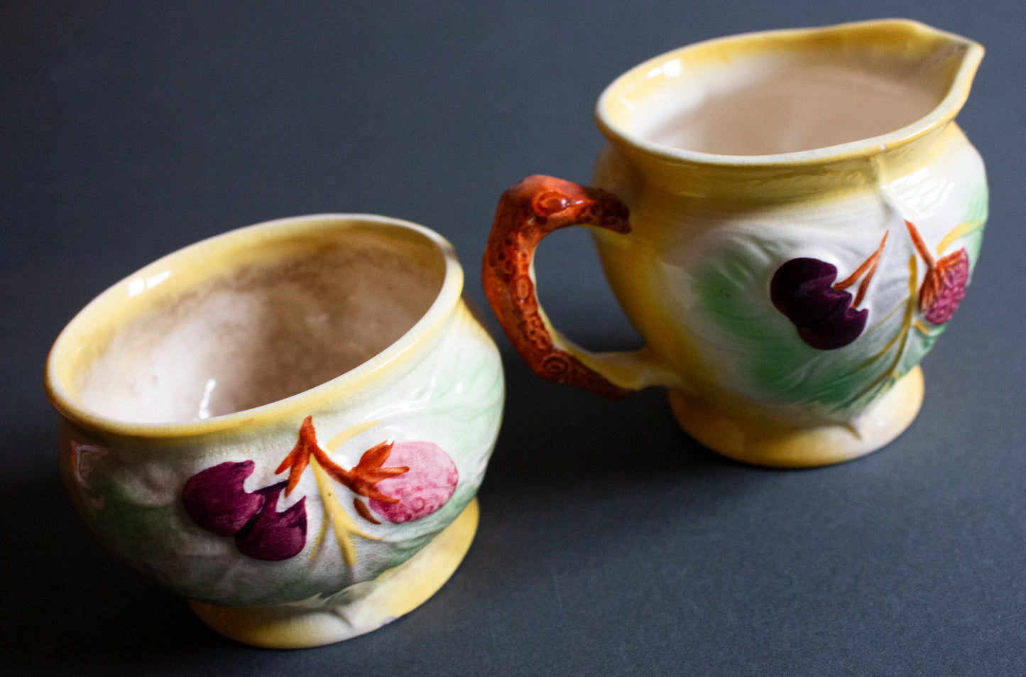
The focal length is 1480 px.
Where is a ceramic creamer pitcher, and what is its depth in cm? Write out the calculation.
Position in the image: (770, 234)
Edges: (549, 378), (980, 57)
Span in the image = √((980 - 549)² + (378 - 57)²) = 537 px
Physical span ≈ 11.8 cm
Depth = focal length × physical span / span in the image = 1480 × 11.8 / 537 = 32.5 cm
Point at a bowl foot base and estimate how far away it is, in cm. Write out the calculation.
Position in the image: (355, 609)
Edges: (230, 638), (472, 540)
Span in the image = √((472 - 230)² + (638 - 540)²) = 261 px
Physical span ≈ 5.7 cm
Depth = focal length × physical span / span in the image = 1480 × 5.7 / 261 = 32.3 cm
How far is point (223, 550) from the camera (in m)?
0.286
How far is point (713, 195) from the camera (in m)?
0.311
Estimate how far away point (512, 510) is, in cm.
35.2
